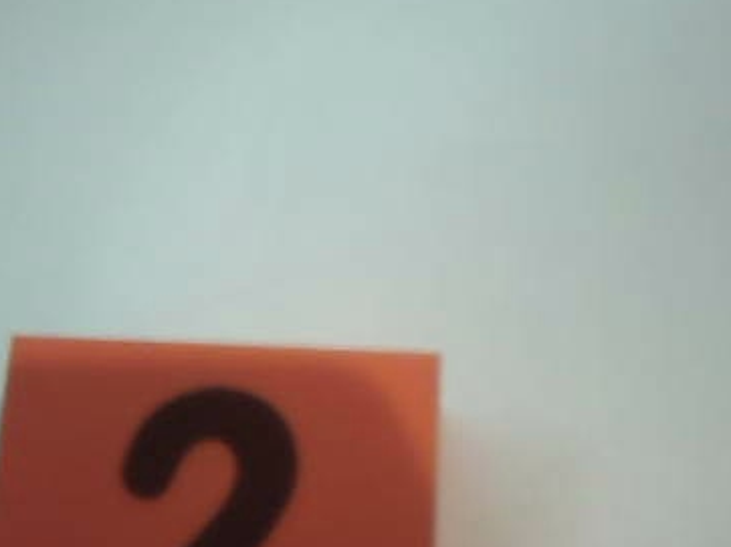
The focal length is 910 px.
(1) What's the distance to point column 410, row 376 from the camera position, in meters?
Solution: Estimated at 0.106 m.
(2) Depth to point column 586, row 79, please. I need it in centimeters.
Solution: It's 16.9 cm away.
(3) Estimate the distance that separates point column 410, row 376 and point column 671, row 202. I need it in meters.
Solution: Straight line: 0.079 m.
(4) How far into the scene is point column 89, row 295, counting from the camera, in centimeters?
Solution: Roughly 16.4 cm.
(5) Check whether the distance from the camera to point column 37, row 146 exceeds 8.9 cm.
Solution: yes
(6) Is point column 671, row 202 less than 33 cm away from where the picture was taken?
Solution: yes
